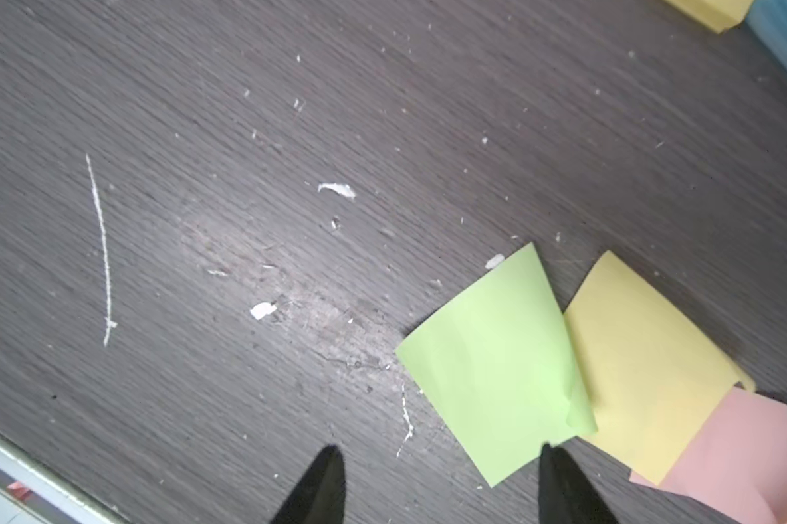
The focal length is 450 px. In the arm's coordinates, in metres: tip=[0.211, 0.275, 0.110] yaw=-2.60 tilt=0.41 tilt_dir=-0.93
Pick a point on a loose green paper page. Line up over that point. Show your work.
Loose green paper page: pixel (493, 362)
Spot straight below the gripper: (463, 325)
Gap right in the image: about 0.013 m
Gap up in the image: about -0.015 m
Image right, in the arm's axes = (cos(yaw), sin(yaw)) = (cos(-2.60), sin(-2.60)) = (-0.857, -0.516)
Image up, in the arm's axes = (-sin(yaw), cos(yaw)) = (0.516, -0.857)
Move = gap right * image right + gap up * image up = 0.013 * (-0.857, -0.516) + (-0.015) * (0.516, -0.857) = (-0.019, 0.006) m
New position = tip + move = (0.211, 0.275) + (-0.019, 0.006) = (0.192, 0.281) m
Length of the move = sqrt((-0.019)^2 + 0.006^2) = 0.01992 m
Lined up before moving (within 0.02 m)? 0.01992 < 0.02, so yes
